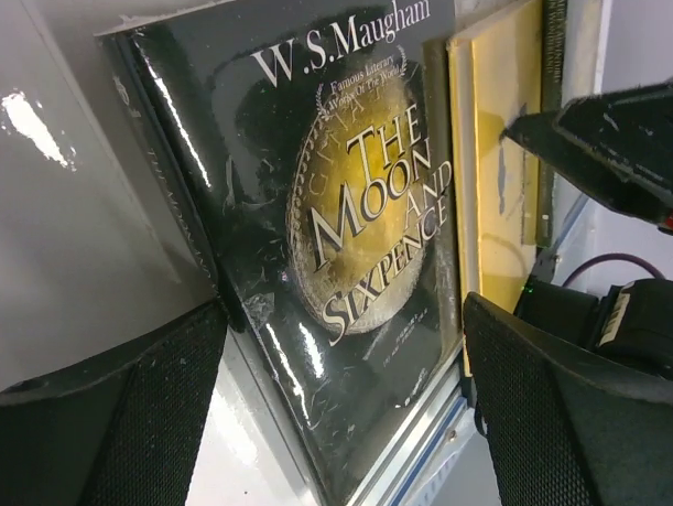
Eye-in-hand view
Estimate depth: the spot at column 466, row 384.
(A) 72.2 cm
(B) 150.7 cm
(C) 34.6 cm
(C) 34.6 cm
Estimate depth: the spot at column 212, row 466.
(A) 16.5 cm
(B) 10.8 cm
(A) 16.5 cm
Estimate depth: the spot at column 68, row 395.
(A) 13.7 cm
(B) 26.4 cm
(C) 50.7 cm
(D) 7.1 cm
(D) 7.1 cm
Estimate depth: the spot at column 273, row 112.
(A) 25.2 cm
(B) 12.5 cm
(B) 12.5 cm
Estimate depth: the spot at column 512, row 142.
(A) 38.1 cm
(B) 25.7 cm
(B) 25.7 cm
Estimate depth: the spot at column 280, row 163.
(A) 18.9 cm
(B) 13.1 cm
(B) 13.1 cm
If I drew a straight line from the spot at column 212, row 466 to the spot at column 512, row 142, how long would it be?
(A) 23.3 cm
(B) 40.7 cm
(A) 23.3 cm
